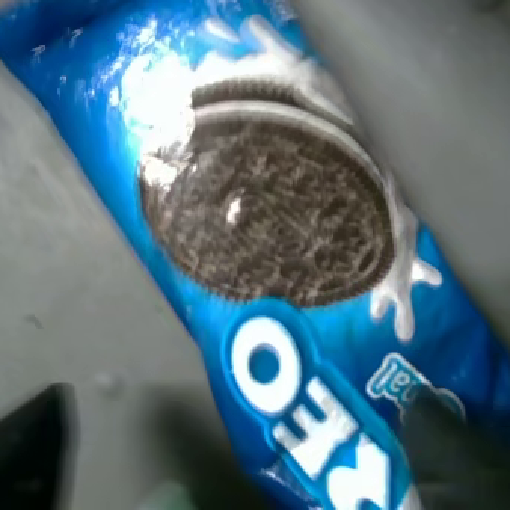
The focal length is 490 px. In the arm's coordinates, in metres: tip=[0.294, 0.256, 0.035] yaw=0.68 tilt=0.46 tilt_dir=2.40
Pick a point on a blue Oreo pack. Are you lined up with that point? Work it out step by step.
Blue Oreo pack: pixel (175, 77)
Where the gripper would land: (227, 412)
Error right in the image ~ -0.009 m
Error up in the image ~ 0.062 m
Image right, in the arm's axes = (cos(yaw), sin(yaw)) = (cos(0.68), sin(0.68)) = (0.778, 0.629)
Image up, in the arm's axes = (-sin(yaw), cos(yaw)) = (-0.629, 0.778)
Move = error right * image right + error up * image up = -0.009 * (0.778, 0.629) + 0.062 * (-0.629, 0.778) = (-0.046, 0.043) m
Goal = tip + move = (0.294, 0.256) + (-0.046, 0.043) = (0.248, 0.299) m
Length of the move = sqrt((-0.046)**2 + 0.043**2) = 0.063 m
Lined up (within 0.02 m)? 0.063 >= 0.02, so no
